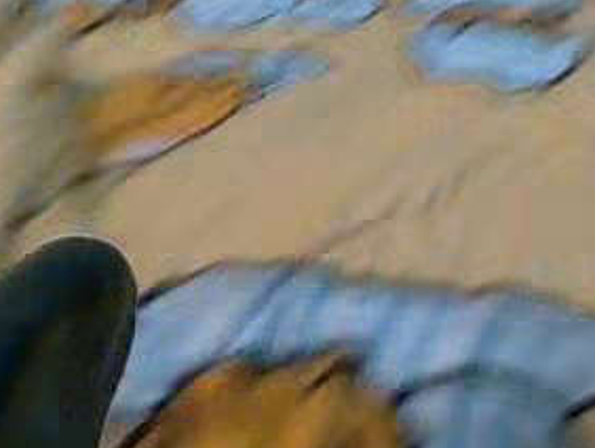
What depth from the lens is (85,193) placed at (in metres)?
0.431

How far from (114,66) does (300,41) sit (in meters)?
0.137

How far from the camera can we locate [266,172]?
455 mm

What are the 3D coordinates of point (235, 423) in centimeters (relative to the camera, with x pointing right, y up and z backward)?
(-2.4, -8.0, -34.9)

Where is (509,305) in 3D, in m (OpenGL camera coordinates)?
(0.095, -0.036, -0.382)

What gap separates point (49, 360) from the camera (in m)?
0.079

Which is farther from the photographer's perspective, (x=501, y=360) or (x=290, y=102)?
(x=290, y=102)

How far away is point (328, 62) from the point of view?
59.5 cm

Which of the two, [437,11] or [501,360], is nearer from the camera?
[501,360]

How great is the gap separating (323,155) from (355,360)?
0.459 feet

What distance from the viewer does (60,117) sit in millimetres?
461

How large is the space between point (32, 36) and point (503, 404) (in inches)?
11.85

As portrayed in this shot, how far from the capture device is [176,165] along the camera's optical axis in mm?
459

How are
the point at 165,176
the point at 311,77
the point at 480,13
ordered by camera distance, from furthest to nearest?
the point at 480,13, the point at 311,77, the point at 165,176

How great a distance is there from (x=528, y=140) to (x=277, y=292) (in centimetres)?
19.2

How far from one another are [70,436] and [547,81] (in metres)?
0.523

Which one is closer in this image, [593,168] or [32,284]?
[32,284]

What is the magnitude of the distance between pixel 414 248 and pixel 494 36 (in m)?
0.296

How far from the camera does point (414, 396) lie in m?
0.362

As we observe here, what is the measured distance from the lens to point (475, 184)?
445 mm

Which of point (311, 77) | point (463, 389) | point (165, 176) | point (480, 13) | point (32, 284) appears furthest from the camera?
point (480, 13)

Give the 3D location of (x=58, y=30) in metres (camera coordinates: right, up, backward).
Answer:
(-0.136, 0.110, -0.502)

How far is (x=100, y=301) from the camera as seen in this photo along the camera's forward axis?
0.095m
